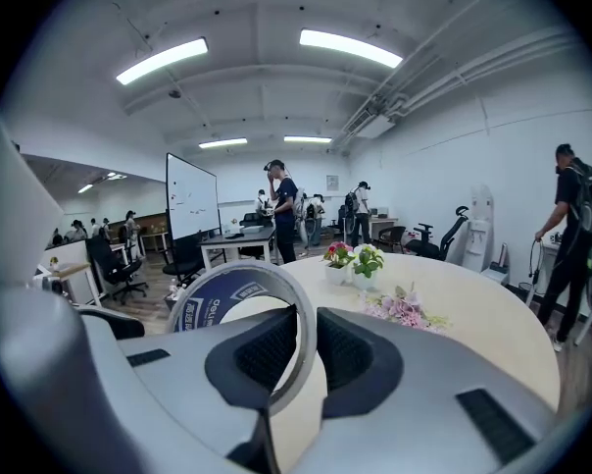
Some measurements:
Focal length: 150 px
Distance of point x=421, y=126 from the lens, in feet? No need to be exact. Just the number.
7

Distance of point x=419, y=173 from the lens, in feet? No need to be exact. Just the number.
8

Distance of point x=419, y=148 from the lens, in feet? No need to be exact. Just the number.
7

